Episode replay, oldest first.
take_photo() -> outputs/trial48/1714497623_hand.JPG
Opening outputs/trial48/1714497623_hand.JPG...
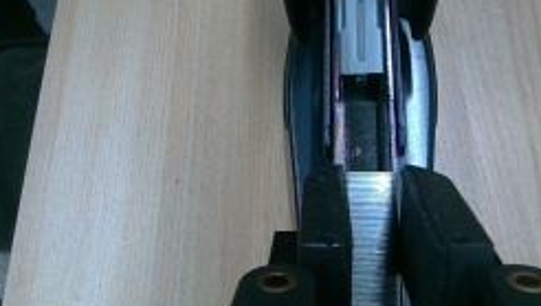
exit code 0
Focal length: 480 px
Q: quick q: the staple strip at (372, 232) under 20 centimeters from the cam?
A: yes
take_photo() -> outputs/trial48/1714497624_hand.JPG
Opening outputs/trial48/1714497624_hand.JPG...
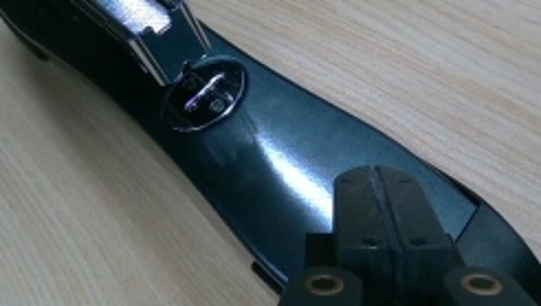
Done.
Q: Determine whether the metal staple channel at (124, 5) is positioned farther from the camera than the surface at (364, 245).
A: yes
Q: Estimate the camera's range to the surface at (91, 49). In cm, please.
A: 17.2
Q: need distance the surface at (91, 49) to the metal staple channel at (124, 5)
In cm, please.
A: 3.6
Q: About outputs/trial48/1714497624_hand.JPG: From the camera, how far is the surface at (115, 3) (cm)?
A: 14.3
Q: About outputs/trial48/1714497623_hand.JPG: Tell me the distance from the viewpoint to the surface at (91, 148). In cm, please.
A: 18.7
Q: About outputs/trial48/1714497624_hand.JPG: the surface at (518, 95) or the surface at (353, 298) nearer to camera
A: surface at (353, 298)
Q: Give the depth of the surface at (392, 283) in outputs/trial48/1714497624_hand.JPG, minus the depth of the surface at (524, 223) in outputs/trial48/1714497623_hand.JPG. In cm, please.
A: -7.9
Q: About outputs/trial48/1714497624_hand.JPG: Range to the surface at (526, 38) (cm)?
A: 14.8
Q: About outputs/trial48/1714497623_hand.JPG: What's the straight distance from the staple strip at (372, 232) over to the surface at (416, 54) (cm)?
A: 8.4
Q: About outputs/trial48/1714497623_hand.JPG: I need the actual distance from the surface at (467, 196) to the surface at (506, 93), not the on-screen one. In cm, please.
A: 4.3
